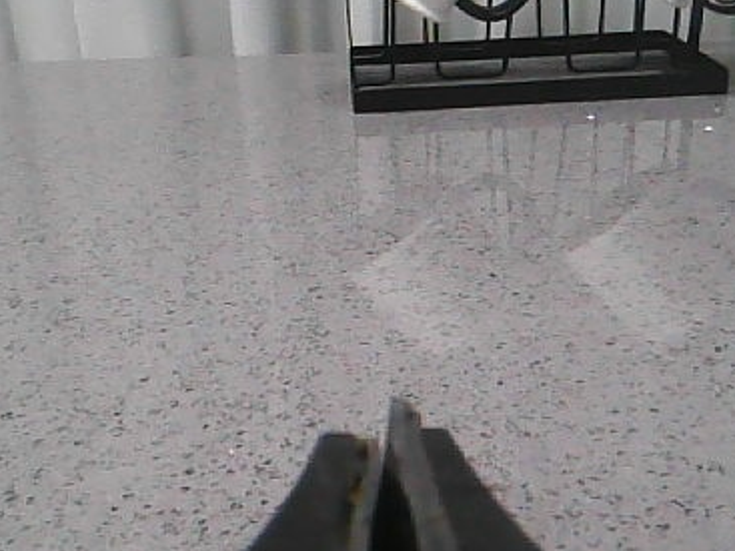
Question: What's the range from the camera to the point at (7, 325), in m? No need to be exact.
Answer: 0.35 m

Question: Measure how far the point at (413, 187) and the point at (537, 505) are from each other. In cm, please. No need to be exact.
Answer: 24 cm

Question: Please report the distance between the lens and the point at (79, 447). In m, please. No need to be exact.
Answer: 0.28 m

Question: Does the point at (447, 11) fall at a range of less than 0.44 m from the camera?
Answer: nope

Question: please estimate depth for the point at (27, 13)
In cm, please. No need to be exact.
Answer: 77 cm

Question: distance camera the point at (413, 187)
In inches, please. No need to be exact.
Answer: 18 in

